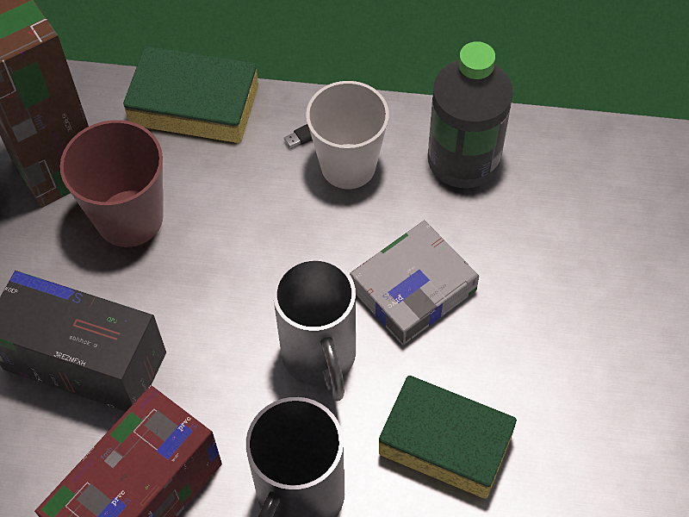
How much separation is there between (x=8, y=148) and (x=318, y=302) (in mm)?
332

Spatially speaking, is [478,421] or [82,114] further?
[82,114]

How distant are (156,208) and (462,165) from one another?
28.1 cm

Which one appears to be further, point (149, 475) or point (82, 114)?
point (82, 114)

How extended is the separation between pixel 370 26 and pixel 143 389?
4.978 feet

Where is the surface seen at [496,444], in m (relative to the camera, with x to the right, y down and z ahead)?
(0.122, 0.149, 0.955)

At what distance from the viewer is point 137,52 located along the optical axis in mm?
2364

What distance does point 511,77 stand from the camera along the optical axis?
2.322m

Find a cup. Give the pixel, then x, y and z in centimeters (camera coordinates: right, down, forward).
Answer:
(347, 125), at (0.3, -12.6, 112.0)

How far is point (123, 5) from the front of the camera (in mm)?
2425

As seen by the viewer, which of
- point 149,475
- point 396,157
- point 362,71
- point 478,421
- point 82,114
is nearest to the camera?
point 149,475

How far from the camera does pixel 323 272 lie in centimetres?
97.4

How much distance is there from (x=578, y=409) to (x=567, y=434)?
2.5 centimetres

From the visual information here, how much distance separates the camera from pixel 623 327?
104.5cm

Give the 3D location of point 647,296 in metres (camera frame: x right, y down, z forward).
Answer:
(0.270, 0.034, 1.060)

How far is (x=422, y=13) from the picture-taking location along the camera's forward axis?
2405 millimetres

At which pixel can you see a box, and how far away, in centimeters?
[77,341], 96.2 centimeters

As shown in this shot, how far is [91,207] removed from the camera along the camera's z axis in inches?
39.92

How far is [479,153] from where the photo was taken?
3.512ft
